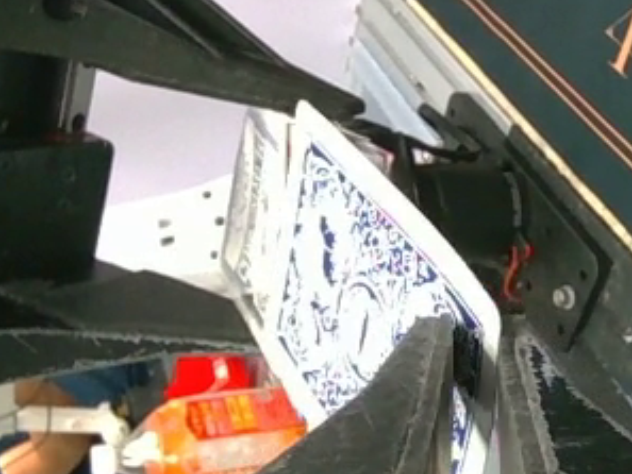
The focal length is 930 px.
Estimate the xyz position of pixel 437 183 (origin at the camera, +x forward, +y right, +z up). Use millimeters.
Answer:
(529, 71, 31)

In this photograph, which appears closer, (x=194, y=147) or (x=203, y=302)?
(x=203, y=302)

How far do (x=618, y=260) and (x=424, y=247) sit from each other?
0.361 meters

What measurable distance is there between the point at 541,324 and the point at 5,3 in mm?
395

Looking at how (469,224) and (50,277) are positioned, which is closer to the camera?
(50,277)

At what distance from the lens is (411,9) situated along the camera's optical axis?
70.7 cm

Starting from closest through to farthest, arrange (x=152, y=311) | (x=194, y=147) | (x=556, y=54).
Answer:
(x=152, y=311), (x=556, y=54), (x=194, y=147)

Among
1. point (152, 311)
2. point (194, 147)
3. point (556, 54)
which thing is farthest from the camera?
point (194, 147)

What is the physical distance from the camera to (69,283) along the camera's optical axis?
0.284 m

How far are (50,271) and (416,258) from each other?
0.167m

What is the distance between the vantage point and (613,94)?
478mm

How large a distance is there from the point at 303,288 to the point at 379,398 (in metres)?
0.104

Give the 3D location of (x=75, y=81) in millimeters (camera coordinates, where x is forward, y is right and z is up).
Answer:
(286, -69, 46)

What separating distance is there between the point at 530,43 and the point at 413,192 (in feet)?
0.418

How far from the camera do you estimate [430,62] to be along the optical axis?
679mm

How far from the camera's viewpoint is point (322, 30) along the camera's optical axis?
0.791 meters

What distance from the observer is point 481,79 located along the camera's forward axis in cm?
61.3

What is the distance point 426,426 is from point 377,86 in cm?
68.6

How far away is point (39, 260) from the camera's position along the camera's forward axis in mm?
288

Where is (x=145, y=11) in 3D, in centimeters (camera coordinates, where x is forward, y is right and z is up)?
(26.1, -4.5, 6.1)

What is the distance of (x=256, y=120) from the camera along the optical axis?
0.272m

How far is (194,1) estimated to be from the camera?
276 mm
